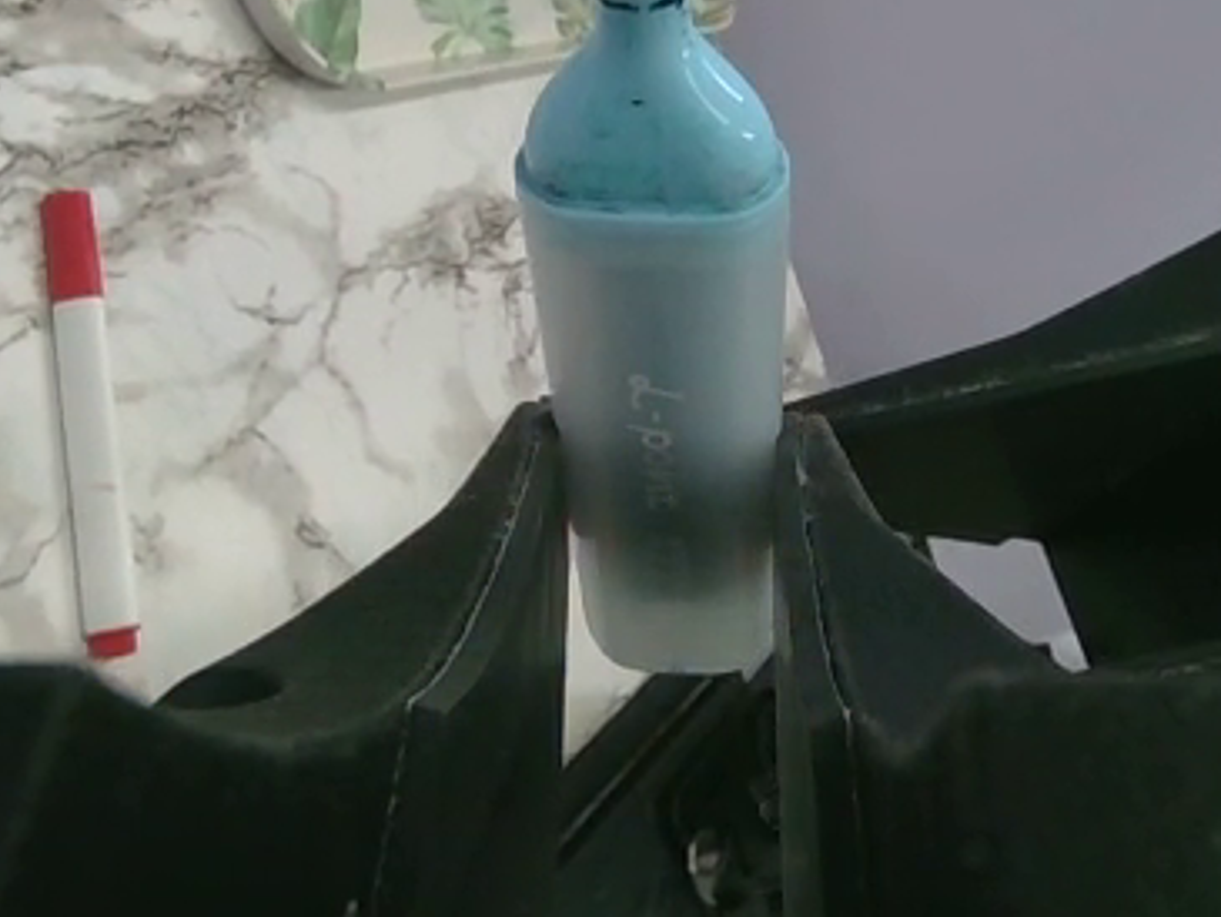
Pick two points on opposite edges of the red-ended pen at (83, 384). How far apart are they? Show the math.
Actual span ≈ 12.3 cm
Endpoints: (63, 193), (113, 662)
Span in the image = √((113 − 63)² + (662 − 193)²) = 472 px
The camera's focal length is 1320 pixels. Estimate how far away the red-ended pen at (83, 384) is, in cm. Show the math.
Distance = focal length × actual span ÷ span in the image = 1320 × 12.3 ÷ 472 = 34.4 cm
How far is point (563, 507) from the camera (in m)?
0.13
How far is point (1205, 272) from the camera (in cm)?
16.8
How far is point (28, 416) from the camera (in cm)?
32.9
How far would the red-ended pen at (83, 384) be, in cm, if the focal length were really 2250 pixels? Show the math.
Distance = focal length × actual span ÷ span in the image = 2250 × 12.3 ÷ 472 = 58.6 cm
